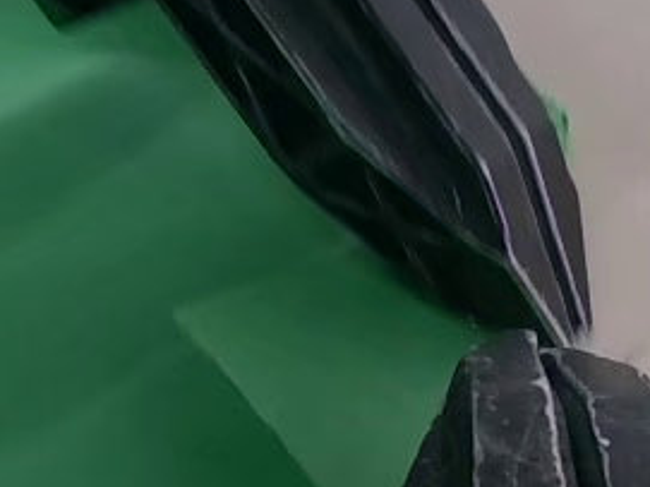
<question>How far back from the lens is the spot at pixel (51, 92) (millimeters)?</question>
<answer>156 mm</answer>
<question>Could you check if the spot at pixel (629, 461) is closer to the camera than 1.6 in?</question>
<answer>no</answer>
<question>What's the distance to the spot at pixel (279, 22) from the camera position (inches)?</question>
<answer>4 in</answer>
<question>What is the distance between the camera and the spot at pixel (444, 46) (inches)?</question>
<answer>4 in</answer>
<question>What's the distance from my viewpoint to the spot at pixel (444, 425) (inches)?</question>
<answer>3 in</answer>
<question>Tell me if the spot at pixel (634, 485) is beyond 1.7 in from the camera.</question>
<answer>yes</answer>
